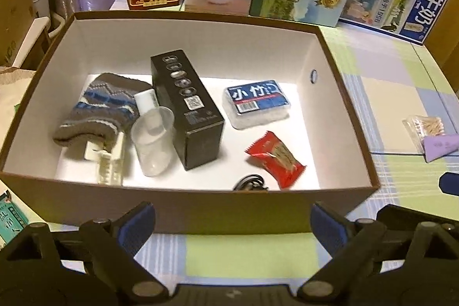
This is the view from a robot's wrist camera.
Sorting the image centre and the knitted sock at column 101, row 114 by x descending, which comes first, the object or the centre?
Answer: the centre
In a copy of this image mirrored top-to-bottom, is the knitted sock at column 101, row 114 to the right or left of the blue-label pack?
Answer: left
